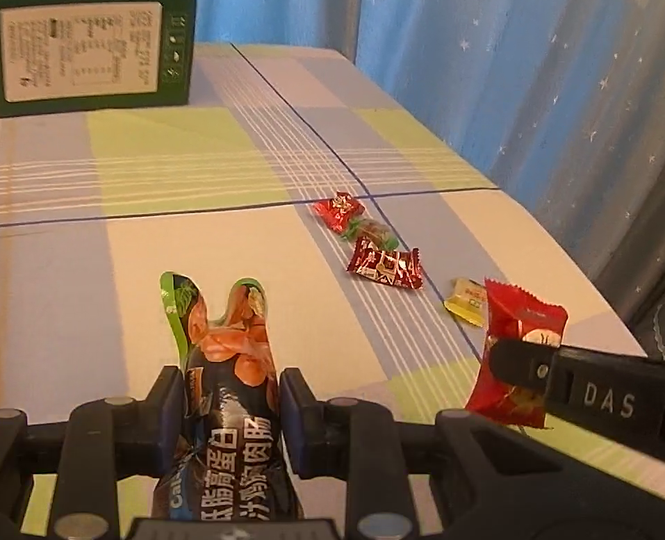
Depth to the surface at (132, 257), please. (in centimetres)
~33 centimetres
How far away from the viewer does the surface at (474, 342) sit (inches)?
~14 inches
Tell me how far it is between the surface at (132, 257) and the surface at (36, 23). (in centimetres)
~26 centimetres
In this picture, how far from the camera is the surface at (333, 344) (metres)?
~0.32 metres
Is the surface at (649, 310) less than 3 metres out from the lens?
yes
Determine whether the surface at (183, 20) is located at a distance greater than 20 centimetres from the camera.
yes
